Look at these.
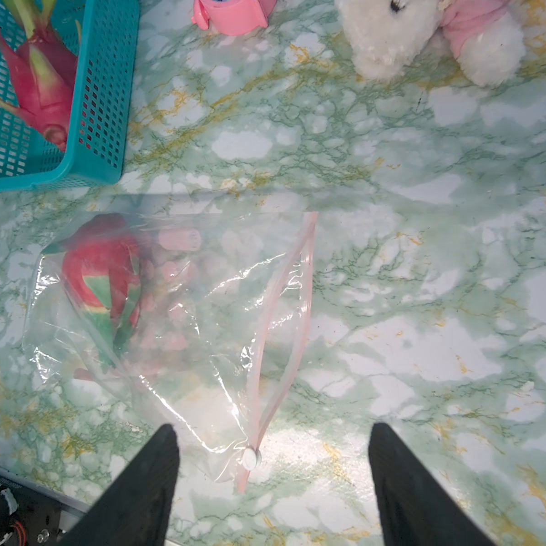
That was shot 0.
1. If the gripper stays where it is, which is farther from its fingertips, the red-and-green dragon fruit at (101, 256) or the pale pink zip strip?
red-and-green dragon fruit
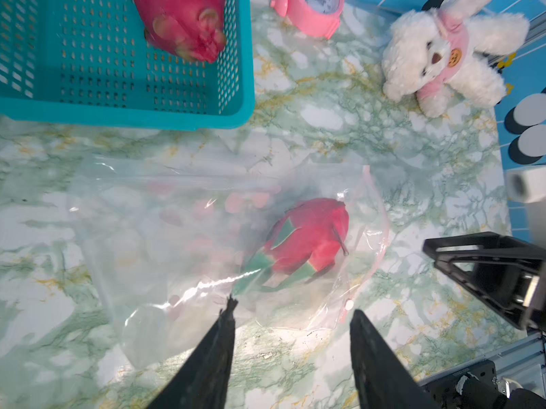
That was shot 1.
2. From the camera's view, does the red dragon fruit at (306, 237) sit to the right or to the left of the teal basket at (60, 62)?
right
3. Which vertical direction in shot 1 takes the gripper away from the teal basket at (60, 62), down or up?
down
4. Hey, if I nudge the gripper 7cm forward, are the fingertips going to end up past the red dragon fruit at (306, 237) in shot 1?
No
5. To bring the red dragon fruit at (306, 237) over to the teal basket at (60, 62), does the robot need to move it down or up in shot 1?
up
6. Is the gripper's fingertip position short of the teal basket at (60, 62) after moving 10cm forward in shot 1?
Yes
